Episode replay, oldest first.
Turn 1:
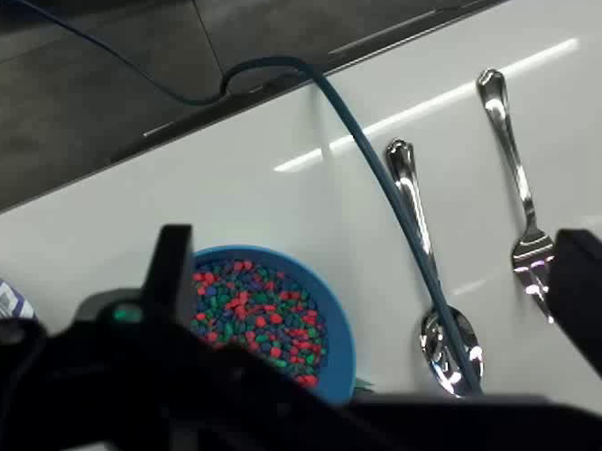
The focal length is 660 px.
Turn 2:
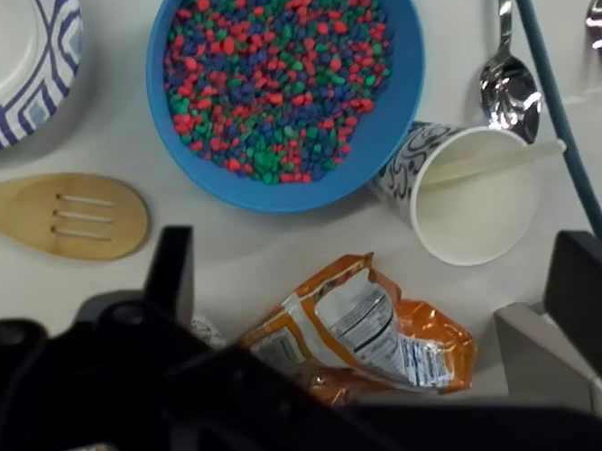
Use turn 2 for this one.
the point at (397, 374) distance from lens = 19.0 inches
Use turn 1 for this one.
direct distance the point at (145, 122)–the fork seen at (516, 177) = 35.4 inches
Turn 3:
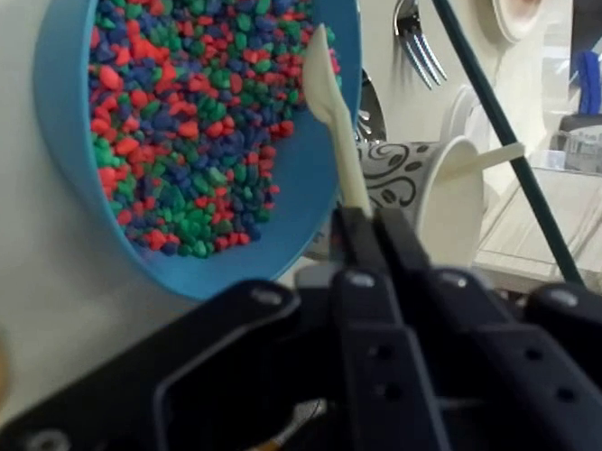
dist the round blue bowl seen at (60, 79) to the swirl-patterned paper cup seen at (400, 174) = 6.5 inches
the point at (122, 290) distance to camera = 12.1 inches
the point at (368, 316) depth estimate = 4.6 inches
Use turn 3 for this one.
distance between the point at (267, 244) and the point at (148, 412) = 8.5 inches
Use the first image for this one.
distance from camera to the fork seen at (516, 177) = 22.4 inches
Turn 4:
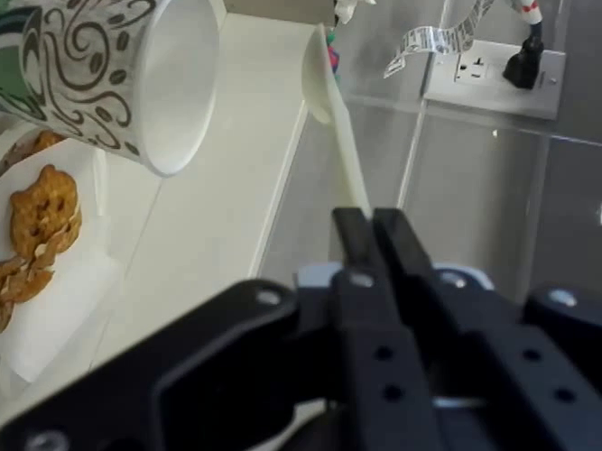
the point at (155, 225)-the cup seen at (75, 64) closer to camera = the cup seen at (75, 64)
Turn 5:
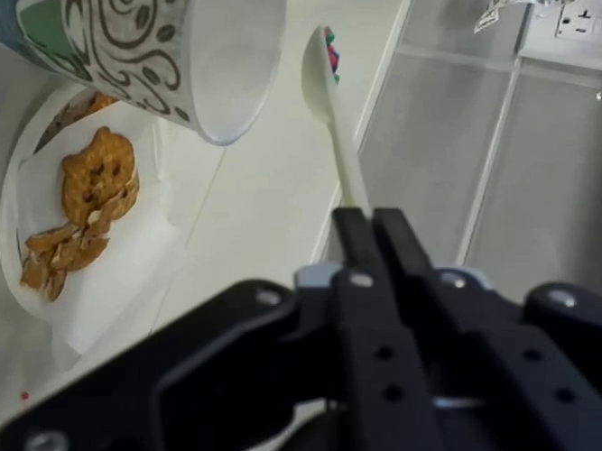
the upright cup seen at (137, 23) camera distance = 9.1 inches
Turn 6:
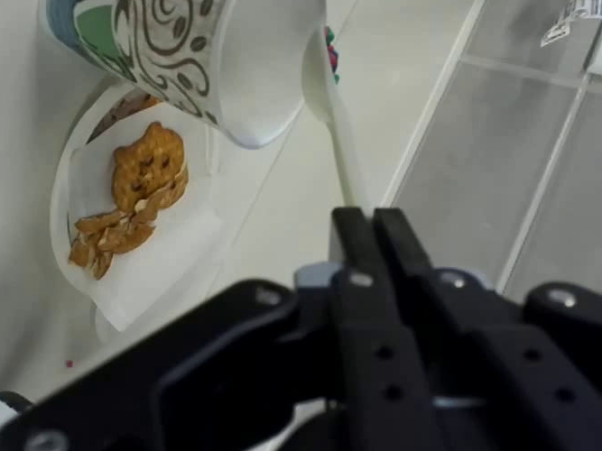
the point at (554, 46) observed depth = 21.6 inches
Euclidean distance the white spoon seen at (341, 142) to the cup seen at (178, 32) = 3.8 inches
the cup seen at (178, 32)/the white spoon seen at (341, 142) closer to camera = the white spoon
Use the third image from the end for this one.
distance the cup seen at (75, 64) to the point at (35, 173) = 4.9 inches
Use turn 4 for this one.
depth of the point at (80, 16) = 10.4 inches
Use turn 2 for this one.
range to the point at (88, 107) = 16.6 inches
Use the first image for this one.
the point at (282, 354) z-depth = 18.9 inches
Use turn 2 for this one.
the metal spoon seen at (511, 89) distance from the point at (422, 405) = 17.7 inches
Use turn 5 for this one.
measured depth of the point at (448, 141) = 21.0 inches
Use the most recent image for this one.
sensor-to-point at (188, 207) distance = 17.1 inches
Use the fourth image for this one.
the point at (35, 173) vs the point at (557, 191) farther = the point at (557, 191)
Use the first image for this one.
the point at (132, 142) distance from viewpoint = 51.1 inches
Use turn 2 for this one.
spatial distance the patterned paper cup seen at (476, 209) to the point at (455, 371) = 5.4 inches
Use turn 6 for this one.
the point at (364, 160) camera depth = 21.4 inches
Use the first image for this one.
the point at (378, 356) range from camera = 21.7 inches
